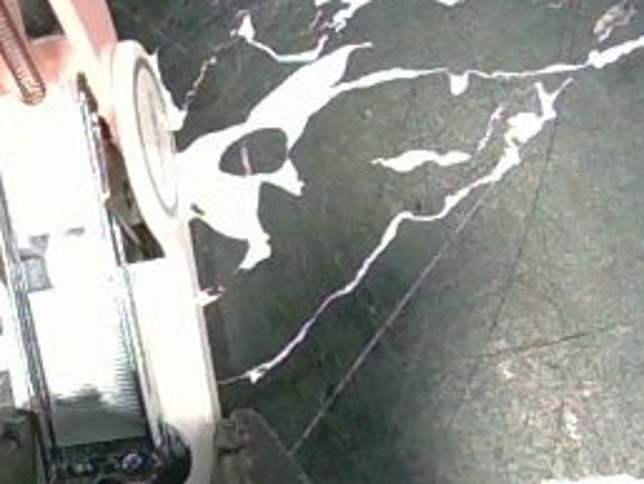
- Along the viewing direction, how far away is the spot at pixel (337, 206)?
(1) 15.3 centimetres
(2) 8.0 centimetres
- 1
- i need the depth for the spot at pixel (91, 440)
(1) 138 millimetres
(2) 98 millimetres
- 1
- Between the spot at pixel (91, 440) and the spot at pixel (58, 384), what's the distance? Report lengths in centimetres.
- 0.8 centimetres
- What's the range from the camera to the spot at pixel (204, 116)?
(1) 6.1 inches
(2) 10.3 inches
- 1
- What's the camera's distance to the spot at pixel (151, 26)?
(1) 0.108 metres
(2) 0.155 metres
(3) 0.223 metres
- 2
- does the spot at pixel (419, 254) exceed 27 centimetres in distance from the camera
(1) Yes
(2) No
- 2
